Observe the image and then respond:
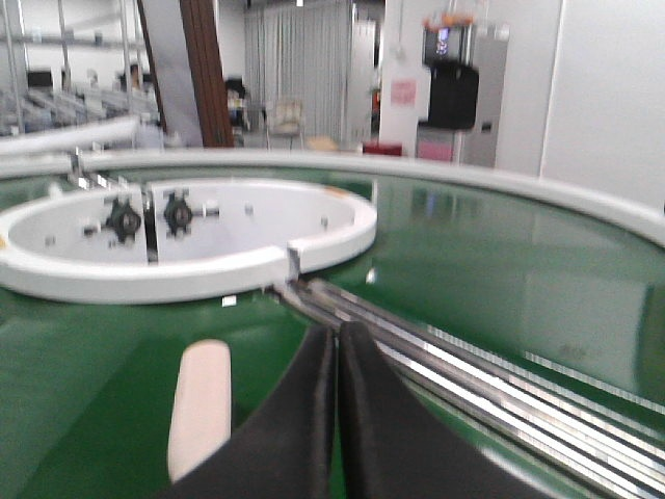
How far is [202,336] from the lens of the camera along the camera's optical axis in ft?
1.808

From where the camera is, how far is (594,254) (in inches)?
33.74

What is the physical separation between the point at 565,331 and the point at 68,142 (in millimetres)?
1786

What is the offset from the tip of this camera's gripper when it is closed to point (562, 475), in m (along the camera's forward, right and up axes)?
(0.246, 0.160, -0.143)

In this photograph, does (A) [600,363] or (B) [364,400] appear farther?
(A) [600,363]

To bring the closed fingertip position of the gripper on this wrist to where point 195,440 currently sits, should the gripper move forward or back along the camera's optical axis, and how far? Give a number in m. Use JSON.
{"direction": "forward", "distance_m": 0.184}

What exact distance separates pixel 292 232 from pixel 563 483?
32.65 inches

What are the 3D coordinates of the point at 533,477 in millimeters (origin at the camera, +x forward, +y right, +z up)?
(364, 139, -174)

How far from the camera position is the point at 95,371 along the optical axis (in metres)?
0.478

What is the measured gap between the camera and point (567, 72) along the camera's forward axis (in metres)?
3.304

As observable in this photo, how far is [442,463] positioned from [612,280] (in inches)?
30.70

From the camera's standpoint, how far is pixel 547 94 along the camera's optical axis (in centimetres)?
341.2

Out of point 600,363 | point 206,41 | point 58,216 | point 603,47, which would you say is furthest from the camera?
point 603,47

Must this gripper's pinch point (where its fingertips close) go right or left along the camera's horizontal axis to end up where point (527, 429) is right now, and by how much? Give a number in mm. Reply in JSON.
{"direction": "right", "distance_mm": 153}

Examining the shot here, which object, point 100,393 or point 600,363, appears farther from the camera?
point 600,363

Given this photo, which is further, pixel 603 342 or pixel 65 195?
pixel 65 195

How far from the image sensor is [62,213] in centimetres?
93.9

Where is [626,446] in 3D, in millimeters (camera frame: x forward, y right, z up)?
(397, 222, -165)

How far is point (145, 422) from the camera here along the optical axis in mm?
410

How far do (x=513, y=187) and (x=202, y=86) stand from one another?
1279 millimetres

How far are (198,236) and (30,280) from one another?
537 millimetres

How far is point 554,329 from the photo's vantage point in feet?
1.938

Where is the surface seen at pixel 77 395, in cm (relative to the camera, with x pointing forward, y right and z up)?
(44.2, -22.1, -14.1)

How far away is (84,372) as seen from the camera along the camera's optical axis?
47.7 centimetres

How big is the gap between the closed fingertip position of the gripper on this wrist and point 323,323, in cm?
47.9

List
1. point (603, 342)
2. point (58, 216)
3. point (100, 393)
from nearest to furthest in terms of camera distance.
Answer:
point (100, 393) < point (603, 342) < point (58, 216)

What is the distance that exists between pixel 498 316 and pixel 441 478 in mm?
590
